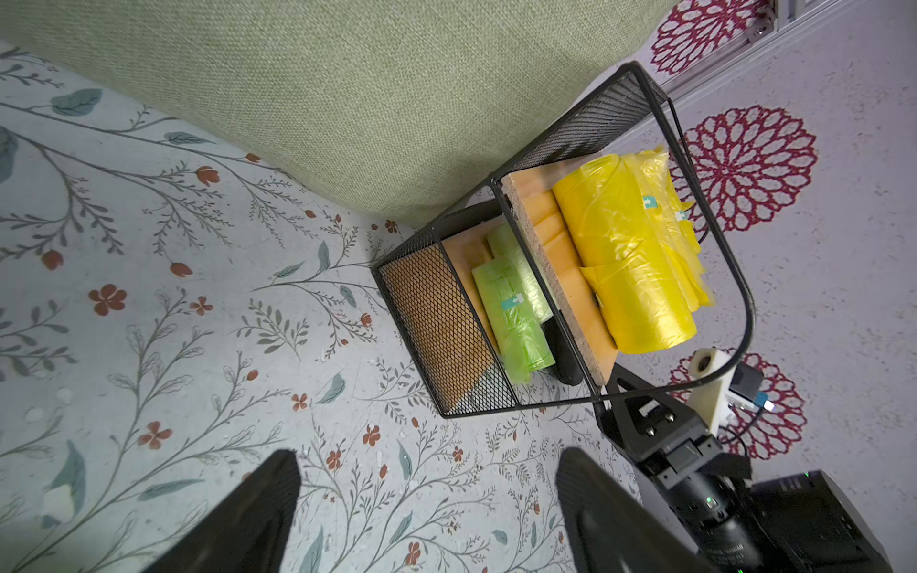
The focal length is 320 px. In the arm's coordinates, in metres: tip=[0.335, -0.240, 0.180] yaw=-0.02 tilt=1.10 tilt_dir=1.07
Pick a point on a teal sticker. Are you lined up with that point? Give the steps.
Teal sticker: pixel (517, 299)
Spot straight below the gripper: (260, 454)
Offset right in the picture ≈ 0.125 m
Offset up in the picture ≈ 0.100 m
Picture right, in the arm's axes = (cos(yaw), sin(yaw)) = (cos(-0.02), sin(-0.02)) = (1.000, -0.020)
Picture up, in the arm's axes = (-sin(yaw), cos(yaw)) = (0.020, 1.000)
Move = offset right × picture right + offset up × picture up = 0.125 × (1.000, -0.020) + 0.100 × (0.020, 1.000) = (0.127, 0.098) m
Goal = tip + move = (0.335, -0.240) + (0.127, 0.098) = (0.462, -0.142) m
Distance to move = √(0.127² + 0.098²) = 0.160 m
Lined up (within 0.02 m)? 0.160 ≥ 0.02, so no
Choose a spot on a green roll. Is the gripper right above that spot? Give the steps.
Green roll: pixel (527, 355)
Spot straight below the gripper: (260, 454)
Offset right in the picture ≈ 0.136 m
Offset up in the picture ≈ 0.062 m
Picture right, in the arm's axes = (cos(yaw), sin(yaw)) = (cos(-0.02), sin(-0.02)) = (1.000, -0.020)
Picture up, in the arm's axes = (-sin(yaw), cos(yaw)) = (0.020, 1.000)
Move = offset right × picture right + offset up × picture up = 0.136 × (1.000, -0.020) + 0.062 × (0.020, 1.000) = (0.137, 0.059) m
Goal = tip + move = (0.335, -0.240) + (0.137, 0.059) = (0.472, -0.181) m
Distance to move = √(0.137² + 0.059²) = 0.149 m
Lined up (within 0.02 m)? 0.149 ≥ 0.02, so no
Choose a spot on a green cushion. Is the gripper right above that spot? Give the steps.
Green cushion: pixel (387, 98)
Spot straight below the gripper: (260, 454)
Offset right in the picture ≈ -0.007 m (measured parallel to the ground, though from here the point appears right of the landing spot)
Offset up in the picture ≈ 0.184 m
Picture right, in the arm's axes = (cos(yaw), sin(yaw)) = (cos(-0.02), sin(-0.02)) = (1.000, -0.020)
Picture up, in the arm's axes = (-sin(yaw), cos(yaw)) = (0.020, 1.000)
Move = offset right × picture right + offset up × picture up = -0.007 × (1.000, -0.020) + 0.184 × (0.020, 1.000) = (-0.003, 0.184) m
Goal = tip + move = (0.335, -0.240) + (-0.003, 0.184) = (0.332, -0.056) m
Distance to move = √((-0.003)² + 0.184²) = 0.184 m
Lined up (within 0.02 m)? 0.184 ≥ 0.02, so no
